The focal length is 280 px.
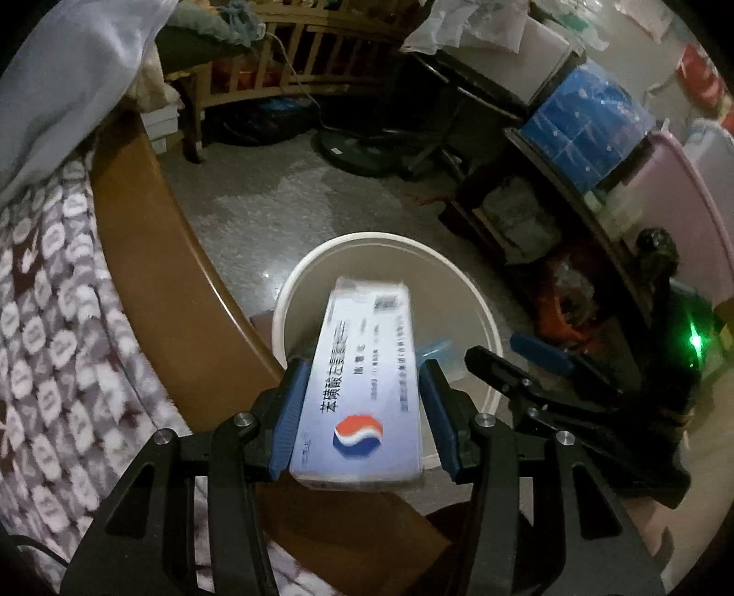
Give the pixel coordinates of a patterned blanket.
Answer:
[51,348]

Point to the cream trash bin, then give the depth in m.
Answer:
(294, 293), 0.279 m

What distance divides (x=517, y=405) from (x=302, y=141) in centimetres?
112.7

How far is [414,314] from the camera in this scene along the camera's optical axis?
0.432 m

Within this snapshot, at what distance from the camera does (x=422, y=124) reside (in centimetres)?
108.8

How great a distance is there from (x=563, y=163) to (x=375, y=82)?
0.812m

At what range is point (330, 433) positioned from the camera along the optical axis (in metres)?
0.093

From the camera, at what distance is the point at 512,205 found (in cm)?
78.4

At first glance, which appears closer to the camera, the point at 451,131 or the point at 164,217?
the point at 164,217

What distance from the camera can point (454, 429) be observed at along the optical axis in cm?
7.4

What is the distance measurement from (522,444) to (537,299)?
3.048 ft

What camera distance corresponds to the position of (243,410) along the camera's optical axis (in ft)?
0.431

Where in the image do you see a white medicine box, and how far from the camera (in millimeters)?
[361, 379], 109 millimeters

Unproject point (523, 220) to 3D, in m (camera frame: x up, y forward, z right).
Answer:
(0.251, 0.769, 0.510)

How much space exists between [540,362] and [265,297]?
0.596m

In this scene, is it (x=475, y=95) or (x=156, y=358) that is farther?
(x=475, y=95)

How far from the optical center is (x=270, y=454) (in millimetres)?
66

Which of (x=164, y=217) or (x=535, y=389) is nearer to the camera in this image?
(x=535, y=389)

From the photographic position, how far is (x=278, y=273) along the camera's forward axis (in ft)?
2.262

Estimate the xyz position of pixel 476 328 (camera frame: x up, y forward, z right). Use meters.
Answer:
(-0.038, 0.349, 0.149)
